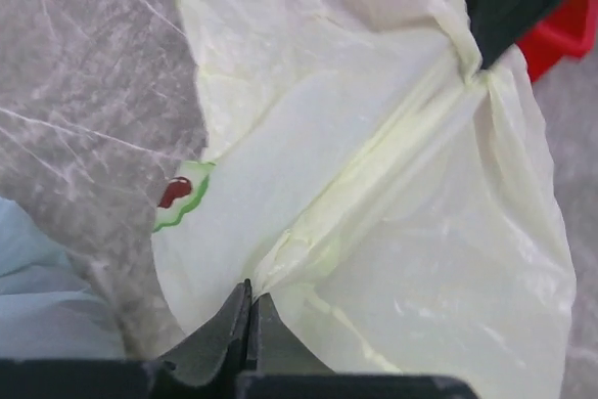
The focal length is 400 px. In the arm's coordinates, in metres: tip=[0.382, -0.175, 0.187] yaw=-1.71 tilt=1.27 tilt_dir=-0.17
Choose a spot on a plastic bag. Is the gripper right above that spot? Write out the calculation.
Plastic bag: pixel (17, 302)
Spot straight below the gripper: (238, 355)
Gap right in the image: about -0.119 m
Gap up in the image: about 0.010 m
Image right, in the arm's axes = (cos(yaw), sin(yaw)) = (cos(-1.71), sin(-1.71)) = (-0.139, -0.990)
Image up, in the arm's axes = (-sin(yaw), cos(yaw)) = (0.990, -0.139)
Move = gap right * image right + gap up * image up = -0.119 * (-0.139, -0.990) + 0.010 * (0.990, -0.139) = (0.026, 0.116) m
Goal = tip + move = (0.382, -0.175) + (0.026, 0.116) = (0.408, -0.059) m
Length of the move = sqrt(0.026^2 + 0.116^2) = 0.119 m
Lined up (within 0.02 m)? 0.119 >= 0.02, so no
